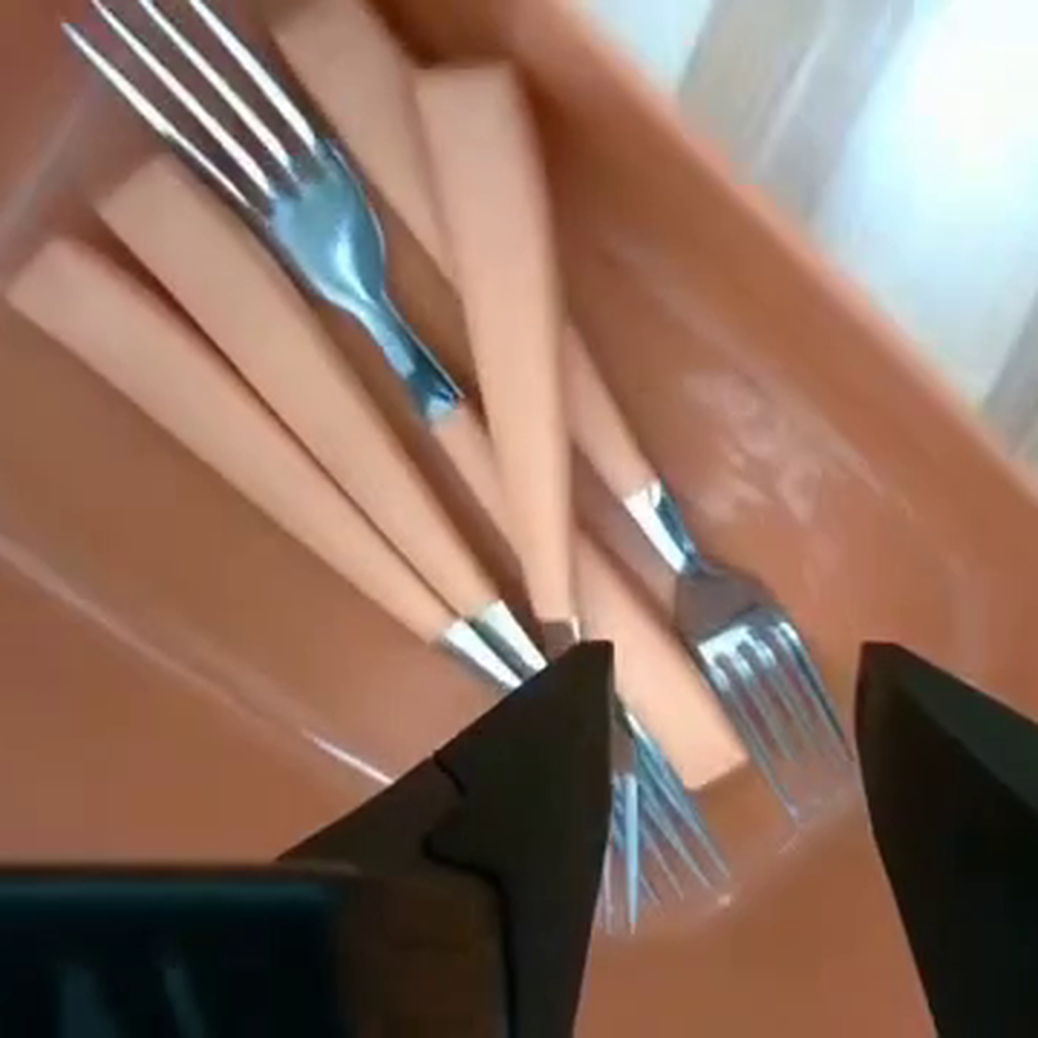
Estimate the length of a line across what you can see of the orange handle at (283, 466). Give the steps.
True span ~ 9.9 cm
Edge pixels: (33, 259), (419, 579)
Span in pixels = sqrt((419 - 33)**2 + (579 - 259)**2) = 501 px
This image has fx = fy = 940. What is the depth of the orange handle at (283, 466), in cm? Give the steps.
Distance = focal length * true span / span in pixels = 940 * 9.9 / 501 = 18.6 cm
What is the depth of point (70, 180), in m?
0.18
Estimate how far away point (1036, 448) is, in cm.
21.8
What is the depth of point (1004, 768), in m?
0.07
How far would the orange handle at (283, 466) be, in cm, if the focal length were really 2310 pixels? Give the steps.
Distance = focal length * true span / span in pixels = 2310 * 9.9 / 501 = 45.6 cm
